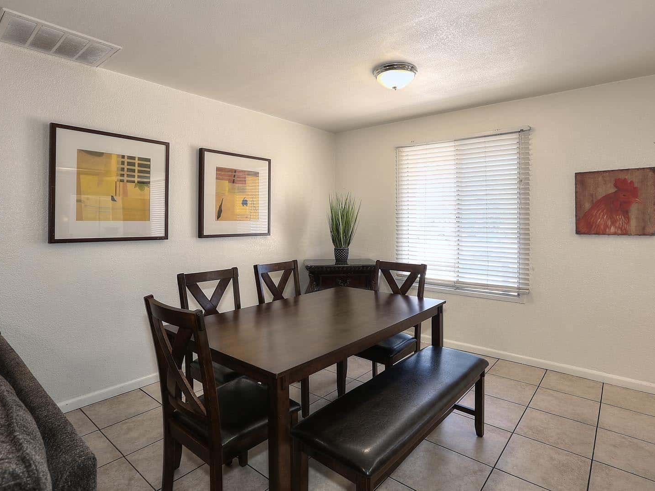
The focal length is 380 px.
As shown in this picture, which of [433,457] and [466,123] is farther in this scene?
[466,123]

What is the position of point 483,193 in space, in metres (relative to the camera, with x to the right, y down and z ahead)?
(1.51, -0.50, 3.59)

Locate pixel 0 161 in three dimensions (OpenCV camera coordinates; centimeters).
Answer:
(-200, -51, 235)

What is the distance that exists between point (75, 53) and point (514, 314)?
398cm

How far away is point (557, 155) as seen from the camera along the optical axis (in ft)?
10.5

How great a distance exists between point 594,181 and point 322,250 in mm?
2797

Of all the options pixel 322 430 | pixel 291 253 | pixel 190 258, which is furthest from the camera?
pixel 291 253

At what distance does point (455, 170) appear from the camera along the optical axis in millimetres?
3773

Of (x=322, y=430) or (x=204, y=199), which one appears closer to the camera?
(x=322, y=430)

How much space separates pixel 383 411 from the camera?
1.64 m

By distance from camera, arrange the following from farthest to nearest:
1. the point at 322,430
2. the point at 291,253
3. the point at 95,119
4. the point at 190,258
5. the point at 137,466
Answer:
the point at 291,253 > the point at 190,258 > the point at 95,119 > the point at 137,466 > the point at 322,430

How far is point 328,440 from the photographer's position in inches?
57.3

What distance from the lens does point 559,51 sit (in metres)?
2.39

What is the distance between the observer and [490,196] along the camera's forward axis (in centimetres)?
356

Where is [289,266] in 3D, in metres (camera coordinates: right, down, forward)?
(-0.32, 0.18, 3.13)

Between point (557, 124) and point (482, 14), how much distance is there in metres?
1.67

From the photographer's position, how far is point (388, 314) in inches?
87.1

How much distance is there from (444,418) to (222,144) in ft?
9.44

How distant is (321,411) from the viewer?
5.47 ft

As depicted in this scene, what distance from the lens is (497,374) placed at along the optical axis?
10.5ft

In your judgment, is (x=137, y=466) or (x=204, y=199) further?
(x=204, y=199)

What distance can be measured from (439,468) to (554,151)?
107 inches

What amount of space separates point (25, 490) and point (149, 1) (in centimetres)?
208
